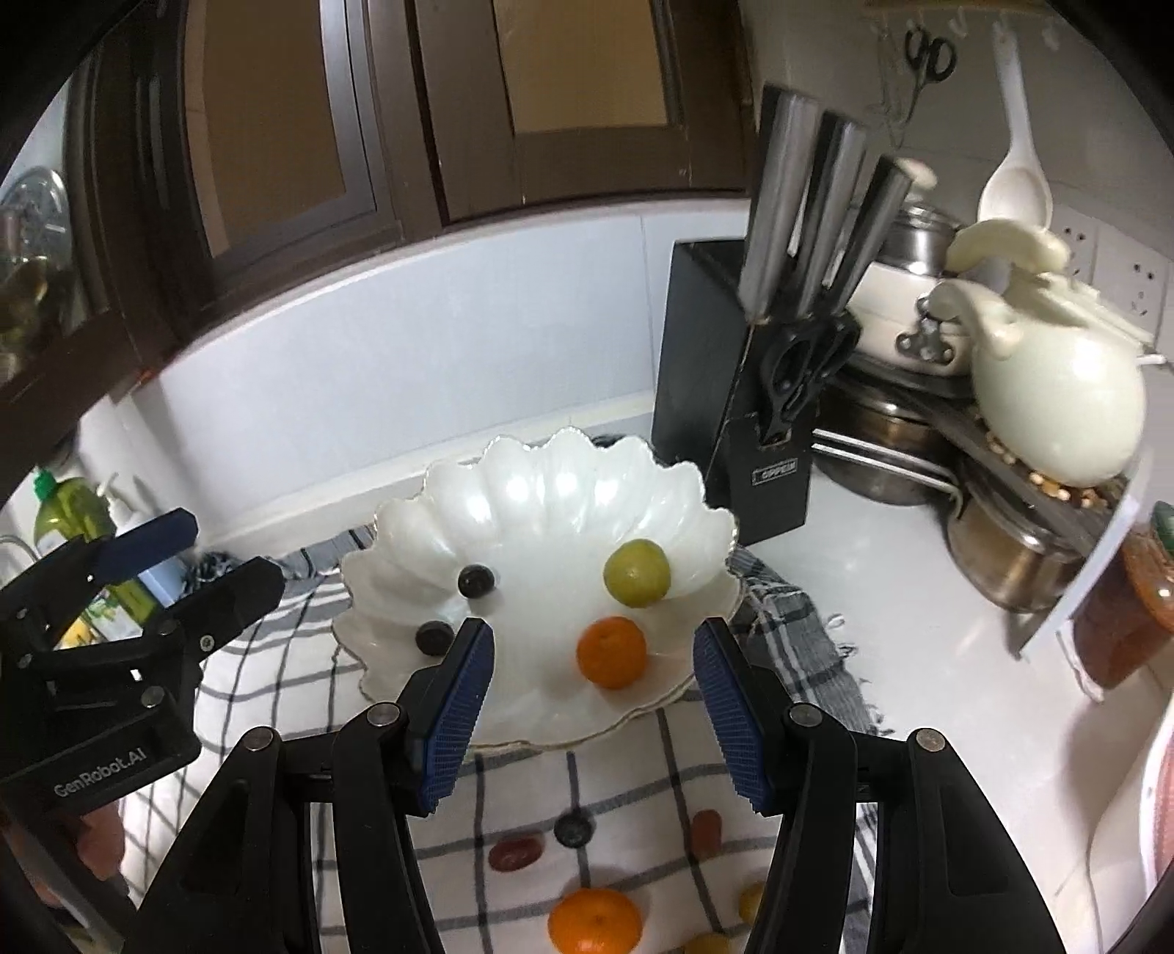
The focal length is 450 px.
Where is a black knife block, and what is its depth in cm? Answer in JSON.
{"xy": [741, 396], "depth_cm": 27.9}
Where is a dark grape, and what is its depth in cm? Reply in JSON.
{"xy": [572, 829], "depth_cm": 20.2}
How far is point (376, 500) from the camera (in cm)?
43.0
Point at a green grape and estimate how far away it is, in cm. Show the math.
Position in the image: (636, 572)
Opposite edges: (605, 587), (669, 561)
Span in pixels = sqrt((669 - 605)^2 + (587 - 561)^2) = 69 px
Real span: about 4.7 cm
Distance = focal length * real span / span in pixels = 450 * 4.7 / 69 = 30.7 cm
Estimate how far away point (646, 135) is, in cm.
35.2
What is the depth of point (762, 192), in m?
0.168
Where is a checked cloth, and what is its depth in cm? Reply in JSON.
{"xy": [646, 770], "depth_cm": 23.6}
